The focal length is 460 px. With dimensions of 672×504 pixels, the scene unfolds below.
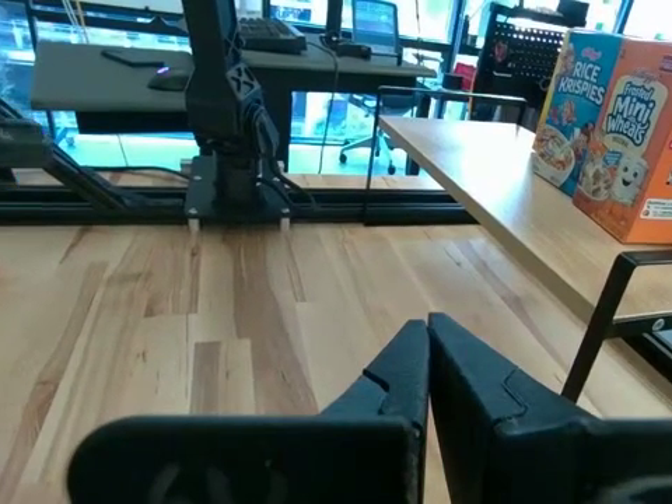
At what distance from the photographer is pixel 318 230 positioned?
23.37 inches

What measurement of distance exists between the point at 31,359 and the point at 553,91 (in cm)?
47.1

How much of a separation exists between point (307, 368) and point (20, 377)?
20.4 centimetres

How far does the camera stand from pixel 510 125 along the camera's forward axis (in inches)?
23.00

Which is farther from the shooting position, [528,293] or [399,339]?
[528,293]

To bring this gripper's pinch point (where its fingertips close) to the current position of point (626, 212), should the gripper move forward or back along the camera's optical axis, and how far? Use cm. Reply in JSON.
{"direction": "forward", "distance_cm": 17.4}

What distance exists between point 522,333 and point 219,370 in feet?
0.929

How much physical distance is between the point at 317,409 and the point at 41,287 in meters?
0.289

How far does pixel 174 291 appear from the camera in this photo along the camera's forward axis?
1.492 feet

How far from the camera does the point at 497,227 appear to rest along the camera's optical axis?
0.979ft

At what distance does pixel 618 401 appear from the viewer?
358 mm

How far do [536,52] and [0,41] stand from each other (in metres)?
3.348

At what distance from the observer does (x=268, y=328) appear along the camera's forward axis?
0.415 meters

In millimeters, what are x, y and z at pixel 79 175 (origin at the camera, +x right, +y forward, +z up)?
(-280, 529, 84)

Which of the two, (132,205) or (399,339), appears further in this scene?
(132,205)

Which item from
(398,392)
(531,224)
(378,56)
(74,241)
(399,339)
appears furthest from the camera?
(378,56)

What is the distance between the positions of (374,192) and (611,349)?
0.379 metres

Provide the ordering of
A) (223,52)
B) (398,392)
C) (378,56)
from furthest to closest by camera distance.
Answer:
(378,56) > (223,52) > (398,392)

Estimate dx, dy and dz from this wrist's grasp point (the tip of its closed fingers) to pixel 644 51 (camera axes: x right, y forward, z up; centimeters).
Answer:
(17.3, 15.9, 14.6)

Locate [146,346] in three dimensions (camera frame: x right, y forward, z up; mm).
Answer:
(-152, 387, -77)

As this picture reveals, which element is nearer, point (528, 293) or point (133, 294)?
point (133, 294)

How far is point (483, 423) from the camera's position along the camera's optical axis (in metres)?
0.060

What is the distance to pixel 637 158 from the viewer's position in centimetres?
27.3

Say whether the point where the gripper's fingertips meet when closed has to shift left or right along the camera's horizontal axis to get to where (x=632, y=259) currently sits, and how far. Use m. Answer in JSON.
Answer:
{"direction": "right", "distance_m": 0.112}

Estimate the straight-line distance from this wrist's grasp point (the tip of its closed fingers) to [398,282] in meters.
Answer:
0.395

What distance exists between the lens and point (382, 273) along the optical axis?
1.678 feet

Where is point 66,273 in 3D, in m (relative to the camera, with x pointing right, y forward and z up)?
(-0.259, 0.468, -0.021)
